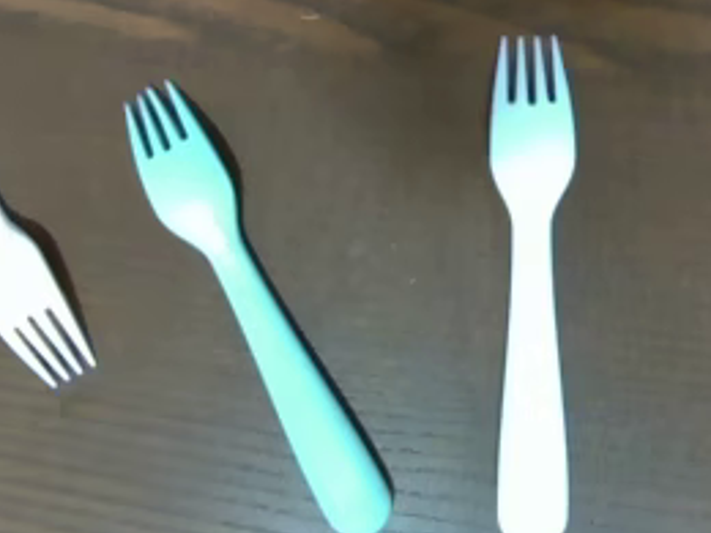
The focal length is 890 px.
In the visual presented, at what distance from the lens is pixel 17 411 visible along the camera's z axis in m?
0.298

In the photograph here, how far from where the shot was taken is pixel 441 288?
0.929ft

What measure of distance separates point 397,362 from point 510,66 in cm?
10.0

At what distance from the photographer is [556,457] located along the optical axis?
0.896ft

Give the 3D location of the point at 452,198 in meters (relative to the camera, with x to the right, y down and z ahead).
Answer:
(0.031, -0.021, 0.283)

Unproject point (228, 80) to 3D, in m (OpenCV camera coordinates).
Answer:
(-0.041, -0.060, 0.291)

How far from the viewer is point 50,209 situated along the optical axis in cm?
29.8

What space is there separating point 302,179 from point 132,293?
2.64 inches

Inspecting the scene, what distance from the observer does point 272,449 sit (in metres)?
0.289

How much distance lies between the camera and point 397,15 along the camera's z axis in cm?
28.5

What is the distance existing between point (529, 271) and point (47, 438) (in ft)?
0.548

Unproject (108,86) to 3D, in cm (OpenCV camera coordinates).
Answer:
(-8.0, -5.9, 29.6)

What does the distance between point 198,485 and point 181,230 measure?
0.273 ft

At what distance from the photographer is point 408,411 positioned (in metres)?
0.284

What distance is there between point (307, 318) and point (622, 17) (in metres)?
0.137

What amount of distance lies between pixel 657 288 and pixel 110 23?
196 millimetres

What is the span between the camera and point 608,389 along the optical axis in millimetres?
277

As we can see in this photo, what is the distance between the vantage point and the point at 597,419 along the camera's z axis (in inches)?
10.91
